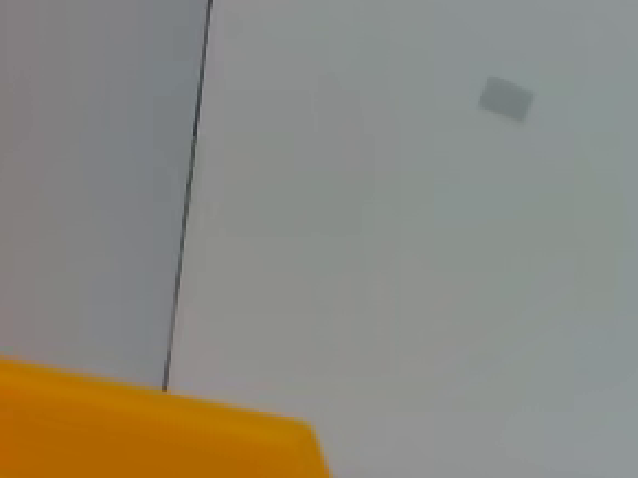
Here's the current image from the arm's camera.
Has the point at (474, 75) got more than 53 cm of space between it and the camera?
a) Yes b) No
Answer:
a)
How far from the point at (345, 5) is the point at (180, 36)?
a) 18.6 cm b) 10.2 cm
Answer:
b)
What's the straight distance from the point at (472, 169) over to the point at (55, 163)?
a) 11.1 cm b) 36.9 cm c) 24.7 cm d) 16.5 cm
Answer:
c)
Find the distance between the point at (527, 448) and the camera.
a) 80.6 cm b) 56.3 cm
Answer:
a)
